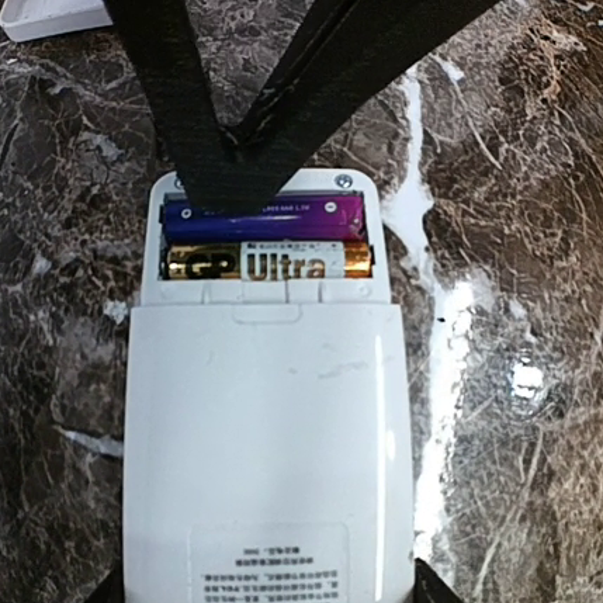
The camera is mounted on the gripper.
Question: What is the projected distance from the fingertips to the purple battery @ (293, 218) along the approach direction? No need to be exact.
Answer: Something like 4 cm.

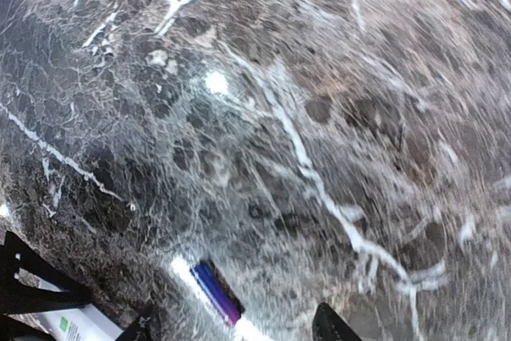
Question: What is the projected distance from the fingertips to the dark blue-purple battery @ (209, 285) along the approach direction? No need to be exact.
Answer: Something like 6 cm.

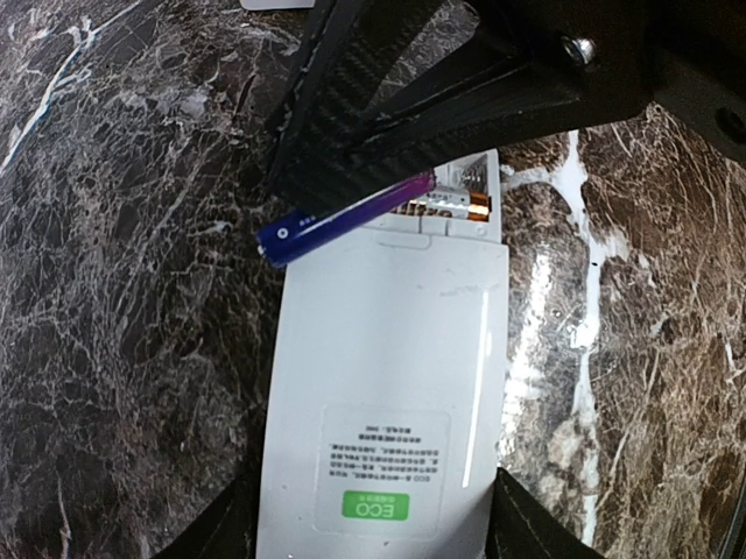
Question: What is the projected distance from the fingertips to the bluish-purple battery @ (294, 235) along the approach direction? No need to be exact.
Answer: Something like 2 cm.

